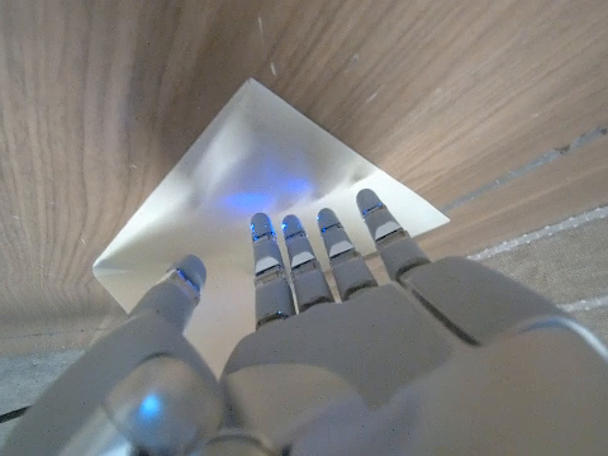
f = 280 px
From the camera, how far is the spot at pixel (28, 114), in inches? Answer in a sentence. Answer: By my estimate, the spot at pixel (28, 114) is 4.6 inches from the camera.
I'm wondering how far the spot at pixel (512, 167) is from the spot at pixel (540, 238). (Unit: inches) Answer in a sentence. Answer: From the spot at pixel (540, 238) to the spot at pixel (512, 167) it is 11.5 inches.
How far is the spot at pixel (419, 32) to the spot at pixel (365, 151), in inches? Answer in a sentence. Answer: The distance separating the spot at pixel (419, 32) and the spot at pixel (365, 151) is roughly 2.8 inches.
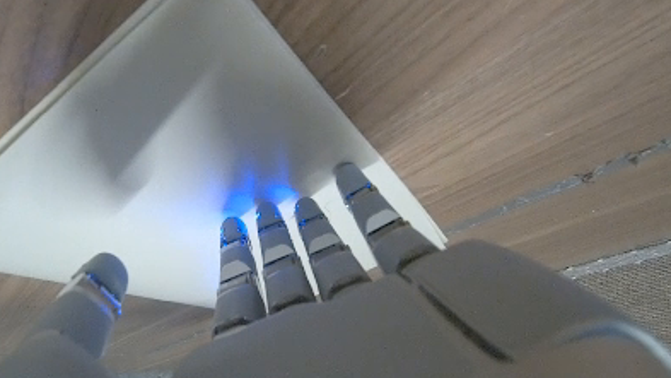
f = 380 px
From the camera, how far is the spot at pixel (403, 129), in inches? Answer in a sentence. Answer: By my estimate, the spot at pixel (403, 129) is 7.3 inches from the camera.
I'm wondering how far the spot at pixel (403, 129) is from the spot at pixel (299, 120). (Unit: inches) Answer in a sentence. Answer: From the spot at pixel (299, 120) to the spot at pixel (403, 129) it is 2.2 inches.
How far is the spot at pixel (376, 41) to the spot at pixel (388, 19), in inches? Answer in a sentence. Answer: The distance separating the spot at pixel (376, 41) and the spot at pixel (388, 19) is roughly 0.3 inches.
